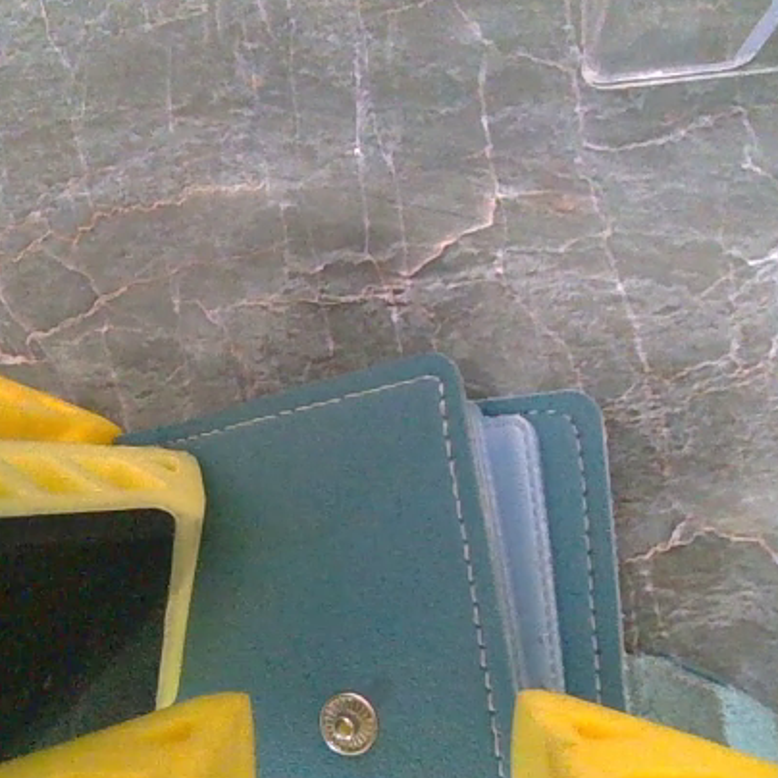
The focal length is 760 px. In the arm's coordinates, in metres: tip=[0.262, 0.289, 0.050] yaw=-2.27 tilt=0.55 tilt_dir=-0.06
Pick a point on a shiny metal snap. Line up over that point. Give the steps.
Shiny metal snap: at (347, 717)
Going straight down, the gripper lands at: (422, 682)
Error right in the picture: about -0.012 m
Error up in the picture: about -0.006 m
Picture right, in the arm's axes = (cos(yaw), sin(yaw)) = (cos(-2.27), sin(-2.27)) = (-0.644, -0.765)
Picture up, in the arm's axes = (-sin(yaw), cos(yaw)) = (0.765, -0.644)
Move = error right * picture right + error up * picture up = -0.012 * (-0.644, -0.765) + (-0.006) * (0.765, -0.644) = (0.003, 0.013) m
New position = tip + move = (0.262, 0.289) + (0.003, 0.013) = (0.265, 0.302) m
Length of the move = sqrt(0.003^2 + 0.013^2) = 0.013 m
Lined up to begin with (within 0.02 m)? 0.013 < 0.02, so yes
